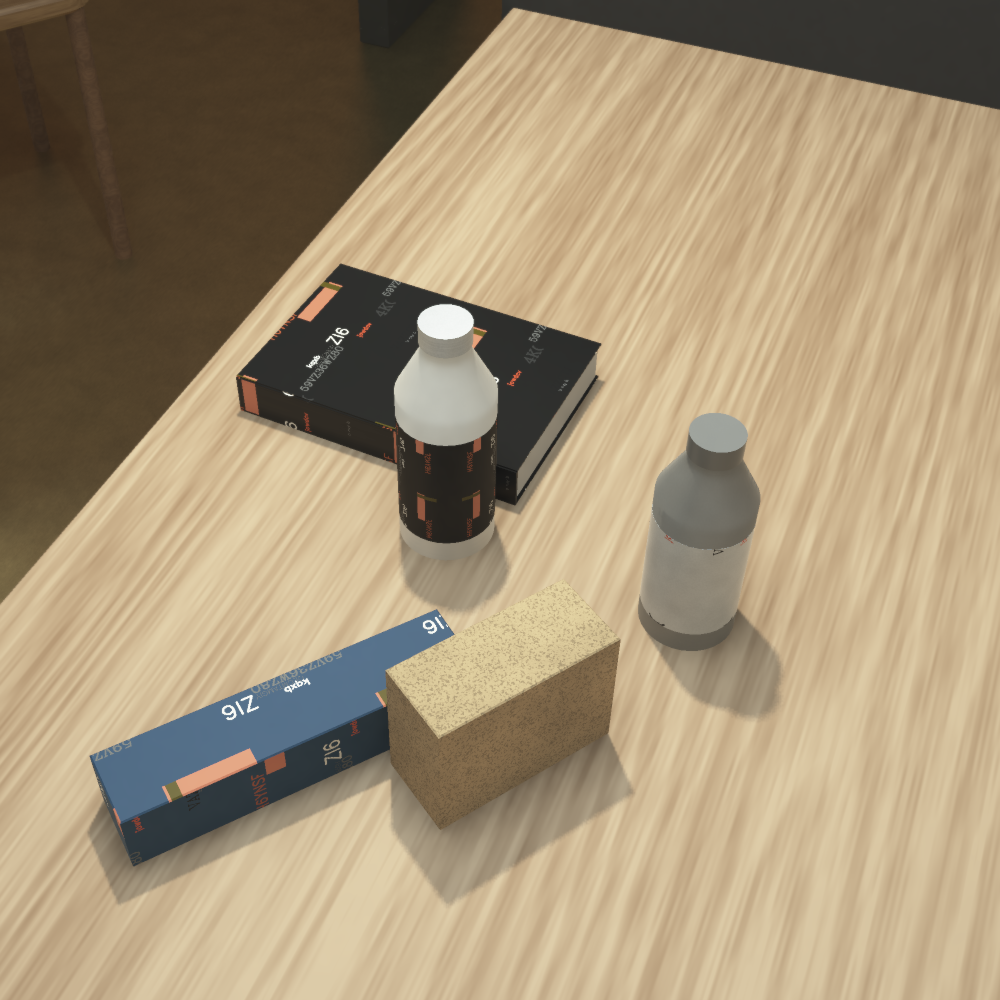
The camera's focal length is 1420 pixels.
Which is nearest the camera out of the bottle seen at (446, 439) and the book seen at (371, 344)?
the bottle
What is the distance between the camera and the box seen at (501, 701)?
~26.7 inches
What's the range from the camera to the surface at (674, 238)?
~42.8 inches
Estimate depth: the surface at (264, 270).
~91.3 inches
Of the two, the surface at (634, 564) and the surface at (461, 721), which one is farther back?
the surface at (634, 564)
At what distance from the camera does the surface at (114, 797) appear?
~26.9 inches
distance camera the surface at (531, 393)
~36.0 inches
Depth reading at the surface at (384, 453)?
~35.6 inches
